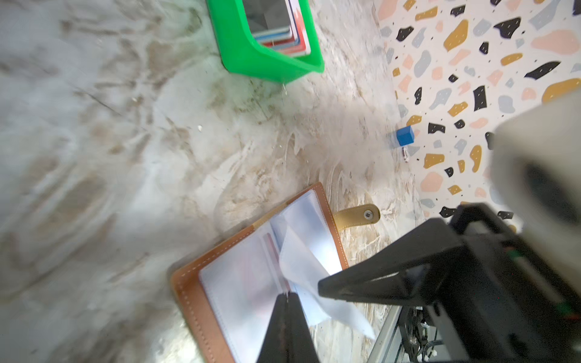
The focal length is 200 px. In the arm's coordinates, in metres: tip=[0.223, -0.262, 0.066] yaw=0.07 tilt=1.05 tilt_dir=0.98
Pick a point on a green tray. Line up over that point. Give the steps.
Green tray: at (247, 58)
Spot straight below the gripper: (226, 290)
Error right in the image ≈ -0.012 m, after correcting for the viewing angle (in raw pixels, the point is right of the landing spot)
Error up in the image ≈ 0.146 m
Image right, in the arm's axes = (cos(yaw), sin(yaw)) = (cos(0.07), sin(0.07)) = (0.998, 0.070)
Image up, in the arm's axes = (-sin(yaw), cos(yaw)) = (-0.070, 0.998)
Move = error right × image right + error up × image up = -0.012 × (0.998, 0.070) + 0.146 × (-0.070, 0.998) = (-0.022, 0.145) m
Goal = tip + move = (0.223, -0.262) + (-0.022, 0.145) = (0.201, -0.117) m
Length of the move = √((-0.022)² + 0.145²) = 0.147 m
Already lined up (within 0.02 m)? 0.147 ≥ 0.02, so no
